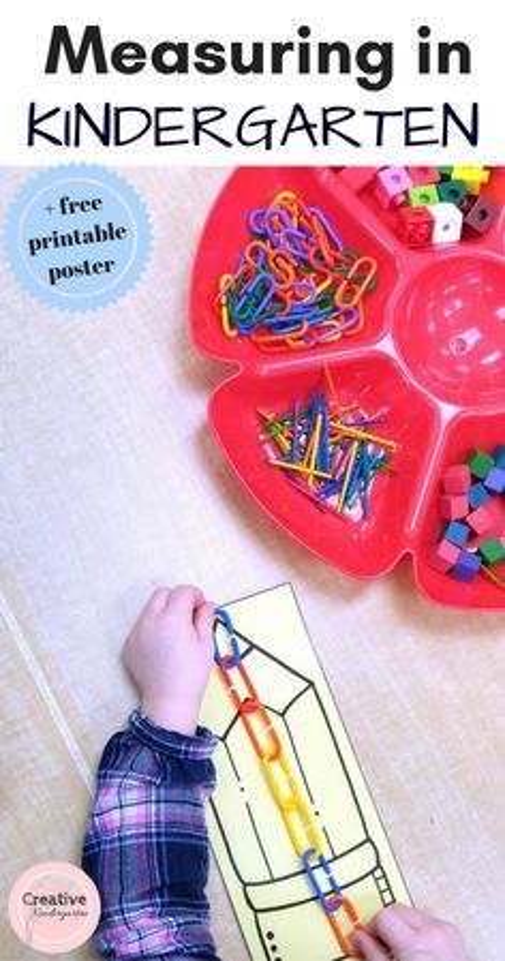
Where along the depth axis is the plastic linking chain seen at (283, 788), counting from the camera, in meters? I'd say 0.98 m.
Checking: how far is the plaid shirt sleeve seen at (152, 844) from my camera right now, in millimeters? I'd estimate 944 mm.
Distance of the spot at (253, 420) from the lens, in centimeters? About 103 cm.
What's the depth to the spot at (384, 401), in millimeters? Depth: 1043 mm.
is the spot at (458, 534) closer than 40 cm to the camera No
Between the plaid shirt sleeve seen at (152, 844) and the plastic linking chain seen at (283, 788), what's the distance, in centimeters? It's about 9 cm.
